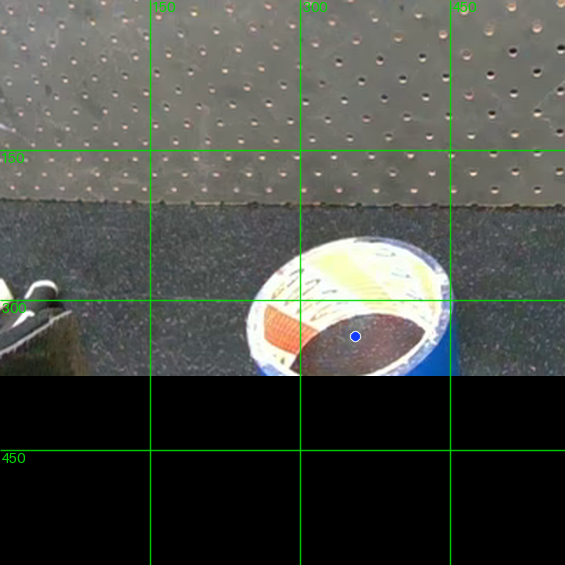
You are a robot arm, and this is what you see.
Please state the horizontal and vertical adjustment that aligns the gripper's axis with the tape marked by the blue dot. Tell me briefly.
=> 0.3 centimeters to the right and 15.7 centimeters down, roughly.
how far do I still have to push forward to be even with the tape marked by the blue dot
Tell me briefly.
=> 14.1 centimeters or so.
